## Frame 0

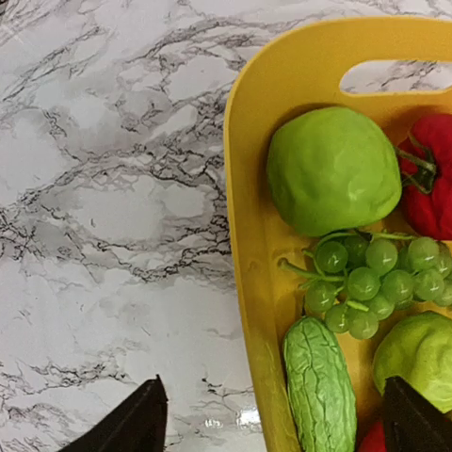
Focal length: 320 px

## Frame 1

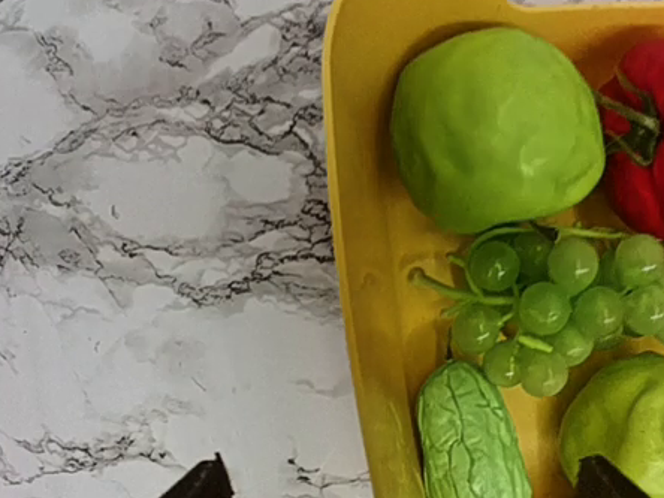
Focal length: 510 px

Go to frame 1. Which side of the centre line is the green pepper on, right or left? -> right
